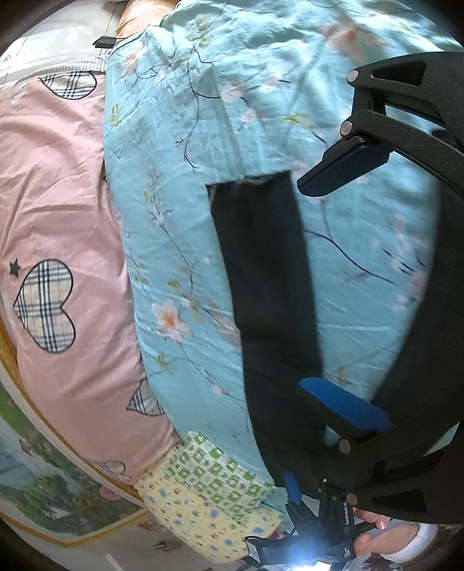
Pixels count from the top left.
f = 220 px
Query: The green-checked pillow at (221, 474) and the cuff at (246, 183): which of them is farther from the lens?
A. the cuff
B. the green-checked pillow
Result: B.
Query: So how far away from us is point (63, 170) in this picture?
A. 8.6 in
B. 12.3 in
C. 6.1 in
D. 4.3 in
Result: B.
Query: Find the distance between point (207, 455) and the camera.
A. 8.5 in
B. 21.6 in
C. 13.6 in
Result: B.
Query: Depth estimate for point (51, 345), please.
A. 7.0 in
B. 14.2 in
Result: B.
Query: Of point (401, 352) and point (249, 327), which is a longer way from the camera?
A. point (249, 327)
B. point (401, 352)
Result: A.
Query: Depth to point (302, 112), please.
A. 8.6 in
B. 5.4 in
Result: B.
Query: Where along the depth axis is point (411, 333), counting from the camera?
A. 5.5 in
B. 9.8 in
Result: A.
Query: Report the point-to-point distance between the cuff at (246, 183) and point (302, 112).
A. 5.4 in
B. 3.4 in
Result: B.
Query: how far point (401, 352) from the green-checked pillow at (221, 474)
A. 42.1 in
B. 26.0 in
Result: B.
